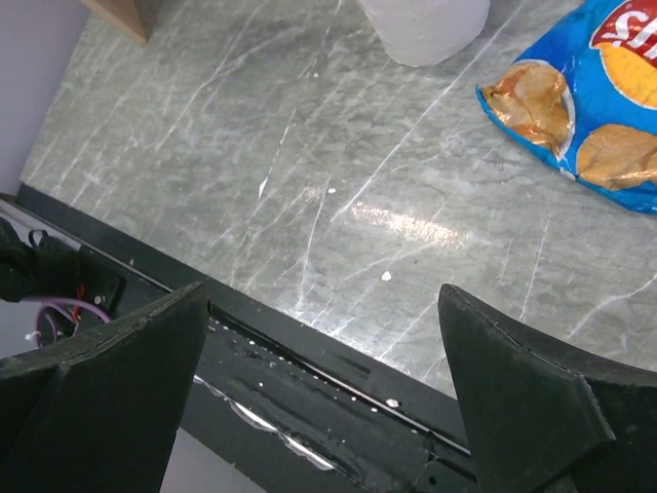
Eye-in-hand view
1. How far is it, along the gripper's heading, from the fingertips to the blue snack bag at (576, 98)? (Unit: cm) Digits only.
20.2
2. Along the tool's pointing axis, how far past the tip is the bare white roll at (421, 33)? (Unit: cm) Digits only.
28.9
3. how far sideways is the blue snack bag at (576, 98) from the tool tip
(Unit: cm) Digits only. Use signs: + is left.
-18.8
